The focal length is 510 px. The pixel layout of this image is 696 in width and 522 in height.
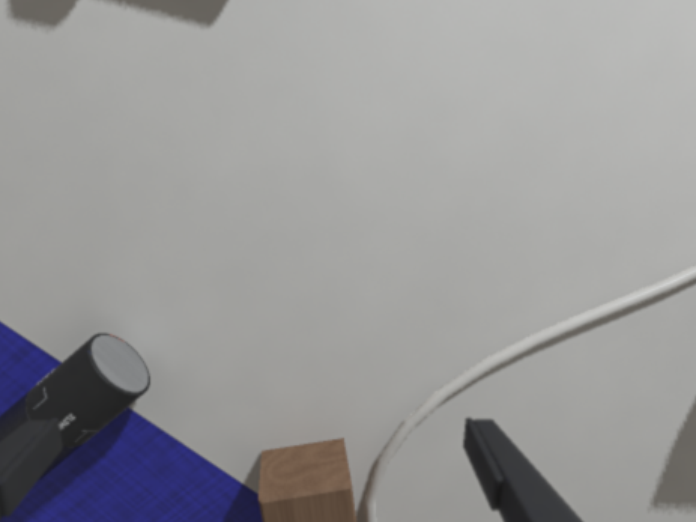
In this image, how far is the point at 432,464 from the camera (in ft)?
0.699

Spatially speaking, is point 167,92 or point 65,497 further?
point 65,497

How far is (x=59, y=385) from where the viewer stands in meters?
0.160

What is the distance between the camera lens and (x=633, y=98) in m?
0.179

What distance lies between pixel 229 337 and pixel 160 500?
77mm

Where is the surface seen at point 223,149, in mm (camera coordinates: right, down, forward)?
(-41, -37, 168)

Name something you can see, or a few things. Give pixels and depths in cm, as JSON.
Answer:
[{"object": "battery", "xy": [78, 394], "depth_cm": 15.9}]

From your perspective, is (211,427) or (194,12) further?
(211,427)

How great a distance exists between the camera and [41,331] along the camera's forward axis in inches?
6.99

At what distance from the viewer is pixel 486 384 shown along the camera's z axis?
8.07 inches

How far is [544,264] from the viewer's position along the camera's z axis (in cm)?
19.3

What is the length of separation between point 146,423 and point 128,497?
1.37 inches

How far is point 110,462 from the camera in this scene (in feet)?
0.641

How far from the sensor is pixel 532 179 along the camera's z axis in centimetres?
18.3

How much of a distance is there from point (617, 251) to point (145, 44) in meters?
0.182

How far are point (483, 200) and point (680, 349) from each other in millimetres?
110

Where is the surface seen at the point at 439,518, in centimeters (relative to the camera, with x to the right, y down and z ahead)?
(4.0, 11.2, 22.2)
